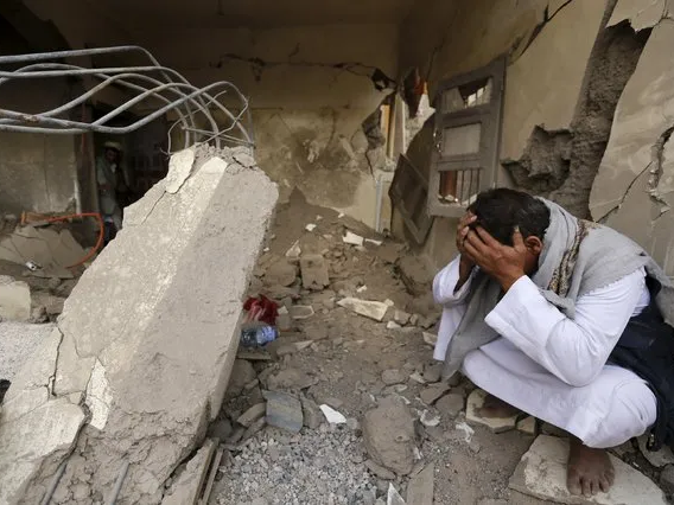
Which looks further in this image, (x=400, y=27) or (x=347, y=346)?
(x=400, y=27)

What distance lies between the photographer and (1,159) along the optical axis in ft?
14.7

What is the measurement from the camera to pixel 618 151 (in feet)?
6.18

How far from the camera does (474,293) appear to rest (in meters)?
1.99

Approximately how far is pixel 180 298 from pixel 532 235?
4.35ft

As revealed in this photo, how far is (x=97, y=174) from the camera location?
5323 millimetres

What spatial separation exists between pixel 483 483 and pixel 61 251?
4459mm

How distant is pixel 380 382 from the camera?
2.27m

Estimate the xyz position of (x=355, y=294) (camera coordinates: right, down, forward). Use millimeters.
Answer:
(168, 390, 3837)

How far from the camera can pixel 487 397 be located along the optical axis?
206cm

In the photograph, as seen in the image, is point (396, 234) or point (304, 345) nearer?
point (304, 345)

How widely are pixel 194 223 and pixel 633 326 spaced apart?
1.72 m

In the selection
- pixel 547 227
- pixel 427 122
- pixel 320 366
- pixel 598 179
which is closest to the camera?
pixel 547 227

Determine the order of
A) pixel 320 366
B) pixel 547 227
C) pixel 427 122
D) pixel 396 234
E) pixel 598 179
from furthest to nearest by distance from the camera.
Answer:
1. pixel 396 234
2. pixel 427 122
3. pixel 320 366
4. pixel 598 179
5. pixel 547 227

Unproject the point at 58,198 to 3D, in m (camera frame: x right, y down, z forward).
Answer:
(-3.18, -0.62, 4.66)

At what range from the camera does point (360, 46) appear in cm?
556

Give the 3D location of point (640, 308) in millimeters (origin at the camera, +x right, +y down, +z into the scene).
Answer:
(1144, 213, 1589)

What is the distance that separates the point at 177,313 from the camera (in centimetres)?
151

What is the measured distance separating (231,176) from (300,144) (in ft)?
13.4

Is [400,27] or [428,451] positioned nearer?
[428,451]

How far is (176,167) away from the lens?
6.11 ft

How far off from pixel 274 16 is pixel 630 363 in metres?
5.34

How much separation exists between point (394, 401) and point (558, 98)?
179 cm
